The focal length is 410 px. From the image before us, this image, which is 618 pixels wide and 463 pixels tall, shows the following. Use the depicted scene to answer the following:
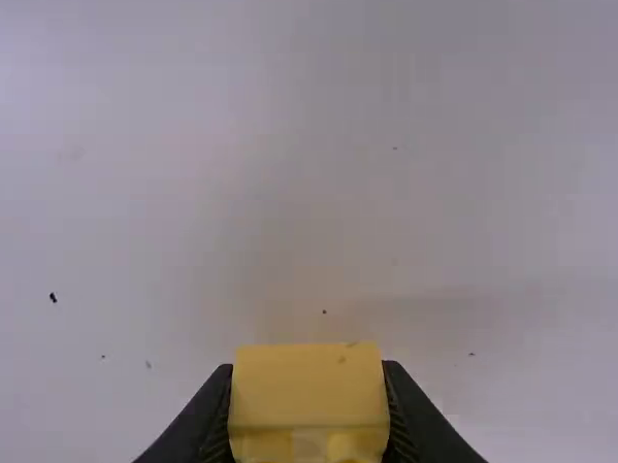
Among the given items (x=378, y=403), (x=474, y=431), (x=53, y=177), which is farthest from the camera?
(x=474, y=431)

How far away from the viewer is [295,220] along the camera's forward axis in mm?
103

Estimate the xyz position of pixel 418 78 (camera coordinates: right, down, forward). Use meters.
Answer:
(0.024, -0.034, 0.089)

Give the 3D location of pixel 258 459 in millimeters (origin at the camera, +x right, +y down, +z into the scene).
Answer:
(-10, 45, 79)

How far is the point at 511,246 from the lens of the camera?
0.103 meters

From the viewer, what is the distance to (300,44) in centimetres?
8.8

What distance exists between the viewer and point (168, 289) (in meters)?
0.112

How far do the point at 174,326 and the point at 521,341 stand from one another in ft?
0.326

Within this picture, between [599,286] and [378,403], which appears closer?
[378,403]

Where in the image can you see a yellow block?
(307,387)

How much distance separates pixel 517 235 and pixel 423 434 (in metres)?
0.062

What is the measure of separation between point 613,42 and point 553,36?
0.50 inches

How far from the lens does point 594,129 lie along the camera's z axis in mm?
91

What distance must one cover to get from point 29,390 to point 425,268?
13.0cm

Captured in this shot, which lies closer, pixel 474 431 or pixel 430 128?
pixel 430 128

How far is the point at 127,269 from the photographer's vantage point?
0.363 ft

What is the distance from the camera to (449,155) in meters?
0.095

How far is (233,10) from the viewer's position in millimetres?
86
